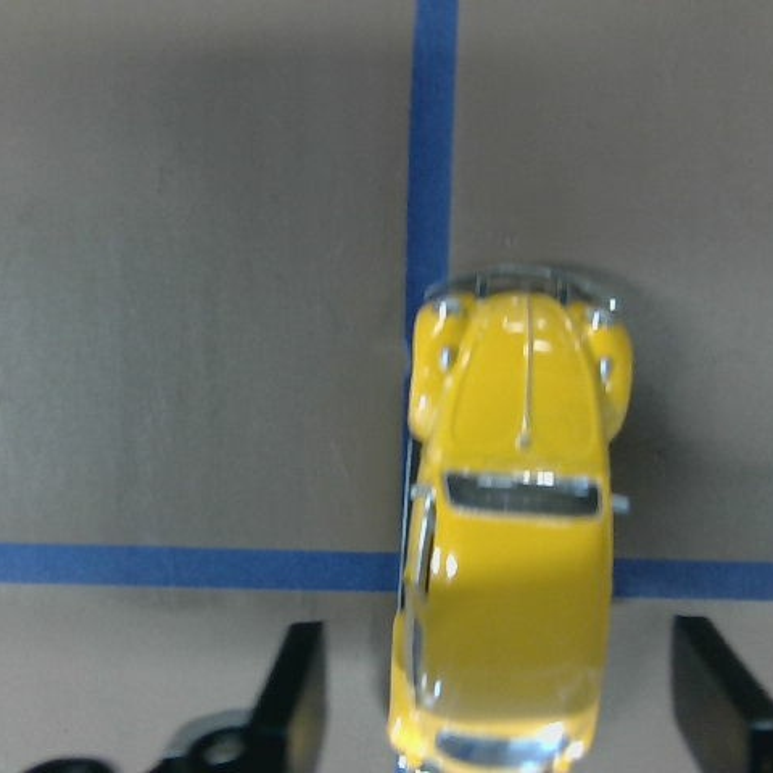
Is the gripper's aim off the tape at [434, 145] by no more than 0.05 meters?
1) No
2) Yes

1

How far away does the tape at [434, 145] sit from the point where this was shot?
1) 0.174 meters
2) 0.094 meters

1

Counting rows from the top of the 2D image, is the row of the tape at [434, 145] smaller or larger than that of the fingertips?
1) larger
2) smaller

2

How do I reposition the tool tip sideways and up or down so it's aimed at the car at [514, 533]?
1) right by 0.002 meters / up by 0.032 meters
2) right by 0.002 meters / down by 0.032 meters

1

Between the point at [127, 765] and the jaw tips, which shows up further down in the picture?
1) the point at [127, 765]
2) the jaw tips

1

